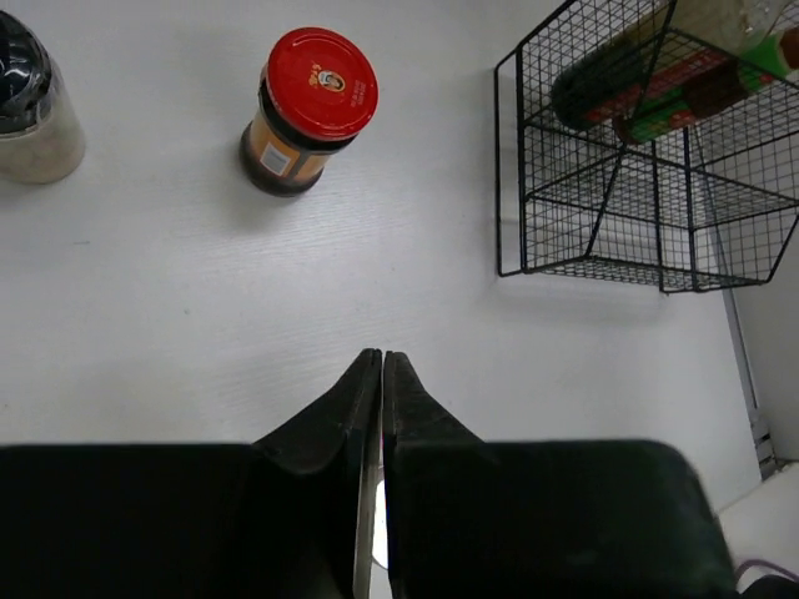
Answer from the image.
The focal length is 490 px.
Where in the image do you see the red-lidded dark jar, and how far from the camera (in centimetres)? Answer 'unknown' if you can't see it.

column 310, row 112, 27.3 centimeters

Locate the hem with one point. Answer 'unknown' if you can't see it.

unknown

